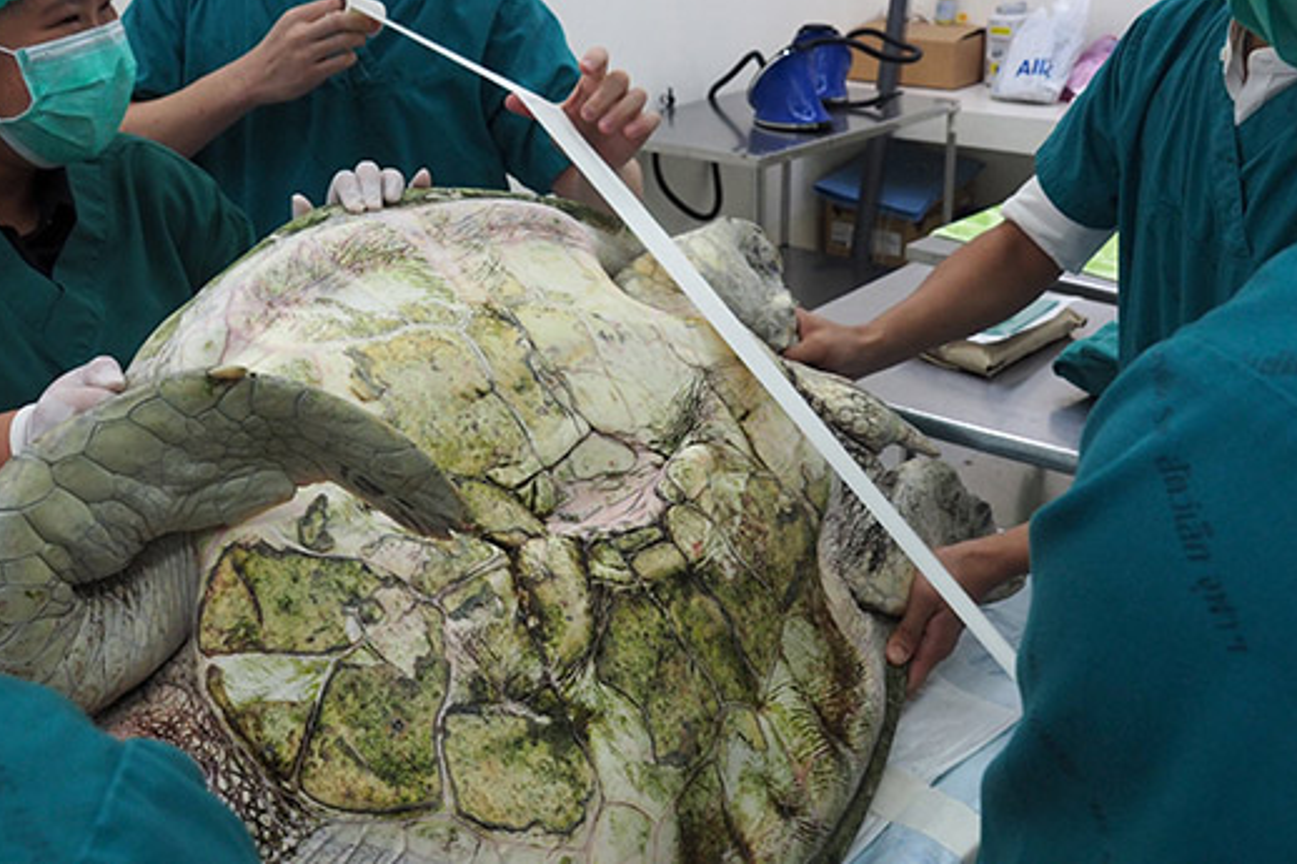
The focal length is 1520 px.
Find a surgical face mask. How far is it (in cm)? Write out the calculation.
Position in the image: (66, 96)
Opposite edges: (6, 141), (131, 48)
Size in pixels = √((131 − 6)² + (141 − 48)²) = 156 px
Real size ≈ 14.4 cm
Distance from the camera = focal length × real size / size in pixels = 1520 × 14.4 / 156 = 140.3 cm
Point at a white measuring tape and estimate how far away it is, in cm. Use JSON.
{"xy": [724, 326], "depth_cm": 138.1}
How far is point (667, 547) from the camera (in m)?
1.270
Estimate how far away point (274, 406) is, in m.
1.049
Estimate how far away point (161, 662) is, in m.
1.160
